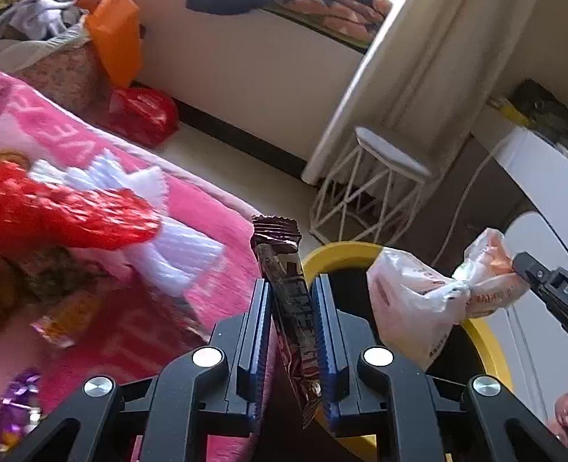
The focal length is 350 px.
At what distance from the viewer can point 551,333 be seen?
0.488m

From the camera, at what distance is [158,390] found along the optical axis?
67mm

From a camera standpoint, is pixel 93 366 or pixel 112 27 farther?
pixel 112 27

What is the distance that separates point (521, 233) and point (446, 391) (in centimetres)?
83.2

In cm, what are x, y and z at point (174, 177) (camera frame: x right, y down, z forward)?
(-12.7, -6.1, 39.2)

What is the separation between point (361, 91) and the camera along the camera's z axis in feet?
3.767

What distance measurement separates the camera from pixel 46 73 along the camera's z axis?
1020mm

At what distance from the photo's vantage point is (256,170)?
1552 millimetres

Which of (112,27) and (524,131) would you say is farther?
(112,27)

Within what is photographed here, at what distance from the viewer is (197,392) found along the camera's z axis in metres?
0.069

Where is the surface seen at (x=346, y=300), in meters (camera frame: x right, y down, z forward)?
(0.072, 0.080, 0.396)

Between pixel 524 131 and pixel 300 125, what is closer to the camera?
pixel 524 131

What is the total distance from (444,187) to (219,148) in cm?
102.6

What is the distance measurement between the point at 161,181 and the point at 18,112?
22.0 centimetres

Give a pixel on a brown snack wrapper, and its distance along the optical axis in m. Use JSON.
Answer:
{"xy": [283, 278], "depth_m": 0.119}

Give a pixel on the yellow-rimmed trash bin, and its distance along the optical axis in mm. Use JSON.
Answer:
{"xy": [486, 335], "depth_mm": 361}

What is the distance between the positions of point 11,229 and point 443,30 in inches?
54.87

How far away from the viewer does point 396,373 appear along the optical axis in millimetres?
71

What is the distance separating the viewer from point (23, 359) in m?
0.171
